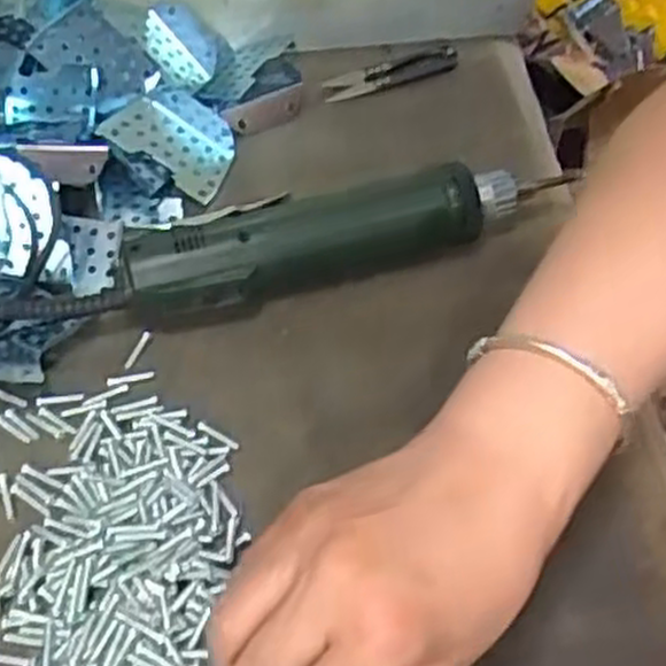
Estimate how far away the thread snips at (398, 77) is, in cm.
59.1
